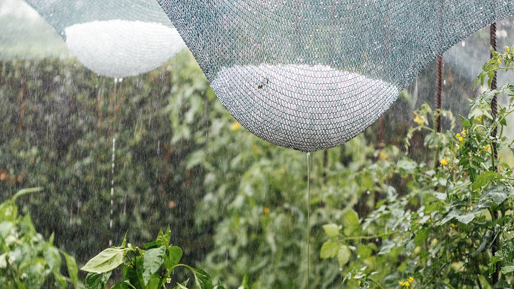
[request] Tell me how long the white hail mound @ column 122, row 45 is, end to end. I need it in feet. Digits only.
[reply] 1.3
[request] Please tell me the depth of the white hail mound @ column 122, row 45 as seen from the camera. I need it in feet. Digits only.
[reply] 8.8
